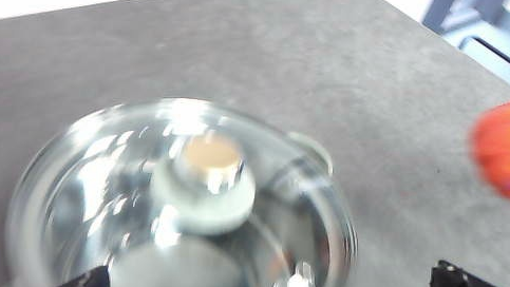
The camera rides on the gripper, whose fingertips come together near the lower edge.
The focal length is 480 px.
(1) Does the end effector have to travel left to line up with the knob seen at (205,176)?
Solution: Yes
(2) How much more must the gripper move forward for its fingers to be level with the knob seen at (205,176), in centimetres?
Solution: 17.1
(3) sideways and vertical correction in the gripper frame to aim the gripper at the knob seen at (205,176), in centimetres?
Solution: 4.3 to the left and 3.2 down
